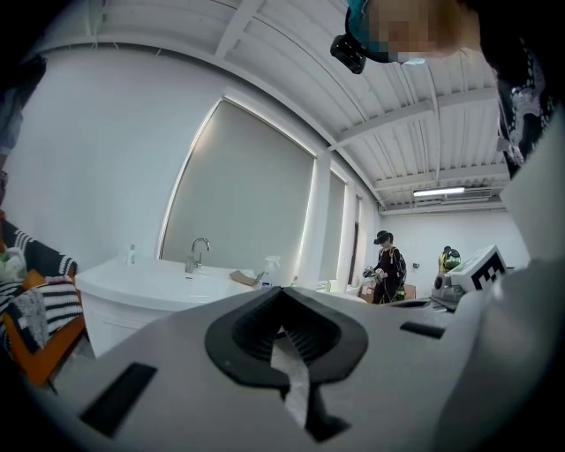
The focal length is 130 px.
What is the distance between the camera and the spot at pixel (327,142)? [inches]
76.2 inches

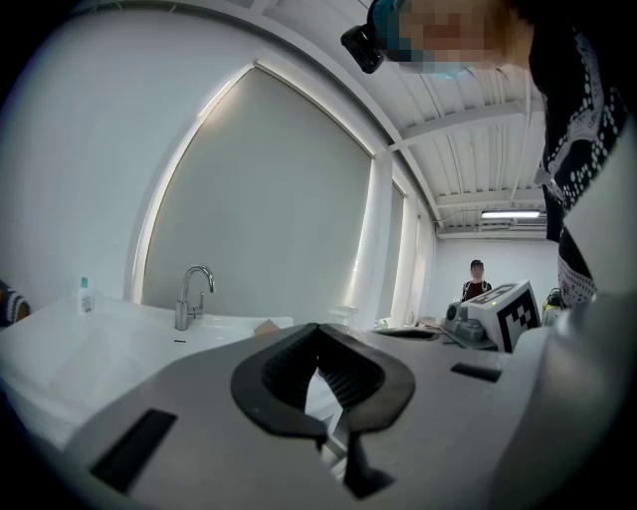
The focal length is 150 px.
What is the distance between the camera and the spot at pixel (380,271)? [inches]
56.8 inches

